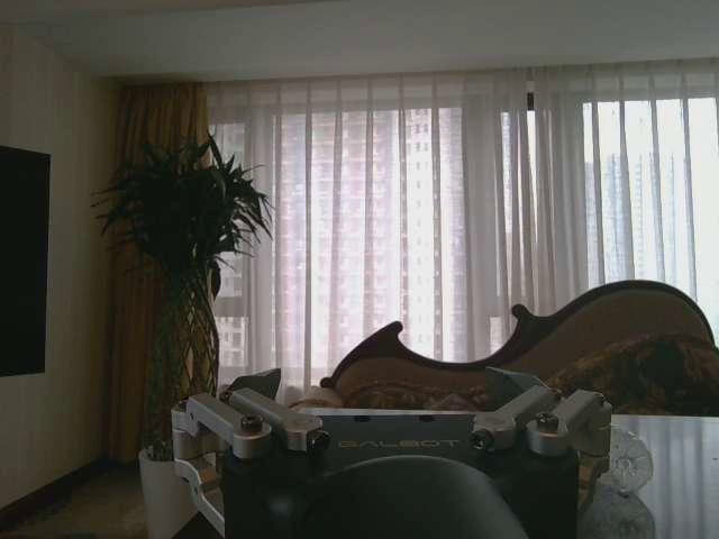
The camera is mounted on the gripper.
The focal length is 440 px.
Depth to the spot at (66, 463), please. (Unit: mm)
2270 mm
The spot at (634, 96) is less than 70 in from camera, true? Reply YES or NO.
NO
